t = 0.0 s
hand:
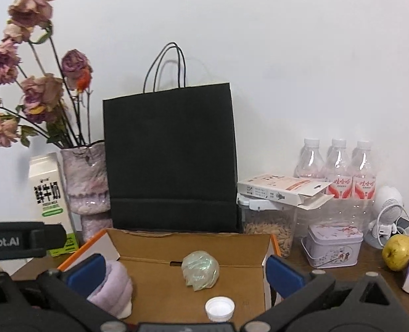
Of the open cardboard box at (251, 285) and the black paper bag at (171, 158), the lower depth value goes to the open cardboard box.
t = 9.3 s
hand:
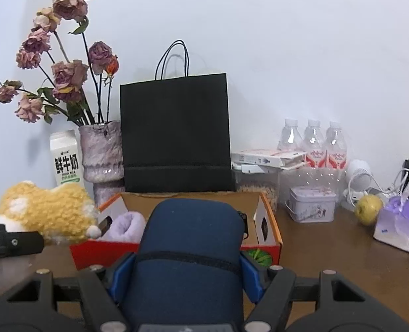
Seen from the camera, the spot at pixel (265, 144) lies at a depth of 24.7 inches.
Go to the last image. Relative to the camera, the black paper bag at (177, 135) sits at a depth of 21.1 inches.
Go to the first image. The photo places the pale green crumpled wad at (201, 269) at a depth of 13.6 inches.
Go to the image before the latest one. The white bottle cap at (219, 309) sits 11.5 inches from the camera.
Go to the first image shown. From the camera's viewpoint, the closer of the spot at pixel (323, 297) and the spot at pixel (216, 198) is the spot at pixel (323, 297).
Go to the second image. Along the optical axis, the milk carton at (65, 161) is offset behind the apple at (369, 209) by 3.5 inches.
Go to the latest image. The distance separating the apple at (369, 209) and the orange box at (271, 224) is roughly 10.6 inches.
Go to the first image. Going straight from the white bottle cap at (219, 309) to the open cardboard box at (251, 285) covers 3.7 inches.
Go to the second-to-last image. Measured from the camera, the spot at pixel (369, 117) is 17.7 inches away.
